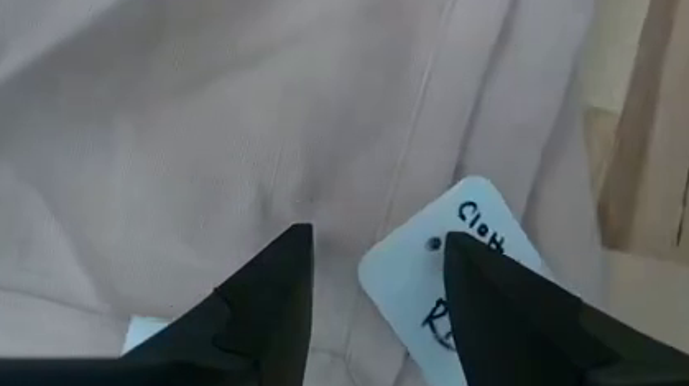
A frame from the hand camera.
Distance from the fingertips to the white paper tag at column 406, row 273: 0.018 meters.
